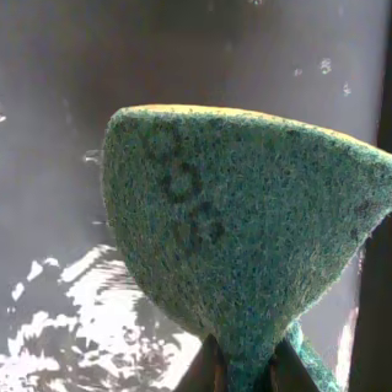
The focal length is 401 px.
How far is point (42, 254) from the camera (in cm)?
15.9
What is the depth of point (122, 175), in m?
0.091
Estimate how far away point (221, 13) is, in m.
0.158
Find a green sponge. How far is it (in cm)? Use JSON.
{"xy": [243, 225], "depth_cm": 8.0}
